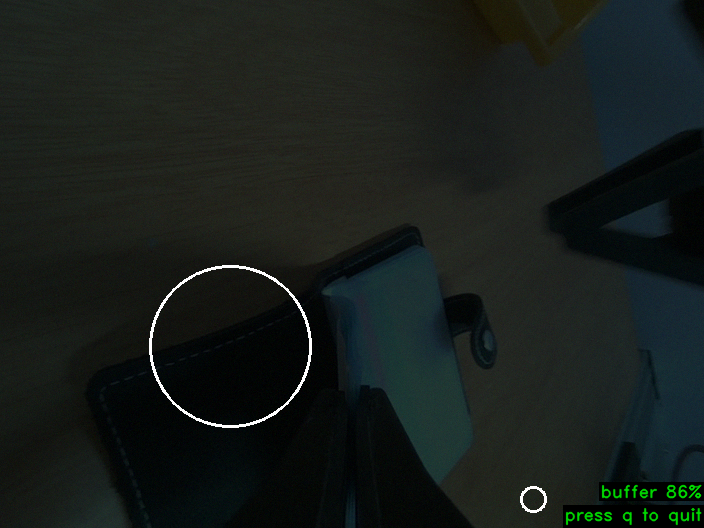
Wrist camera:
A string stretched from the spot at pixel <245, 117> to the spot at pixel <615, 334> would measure 49.8 cm.
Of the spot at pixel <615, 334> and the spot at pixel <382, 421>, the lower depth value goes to the spot at pixel <382, 421>.
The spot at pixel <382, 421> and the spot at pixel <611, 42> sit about 63.0 cm from each other.
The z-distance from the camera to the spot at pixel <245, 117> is 14.3 cm.
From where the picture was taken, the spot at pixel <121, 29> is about 11.6 cm away.
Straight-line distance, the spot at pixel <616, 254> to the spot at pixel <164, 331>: 16.2 cm.
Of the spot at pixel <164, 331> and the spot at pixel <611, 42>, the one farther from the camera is the spot at pixel <611, 42>.
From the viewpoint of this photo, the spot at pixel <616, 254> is 16.4 cm away.
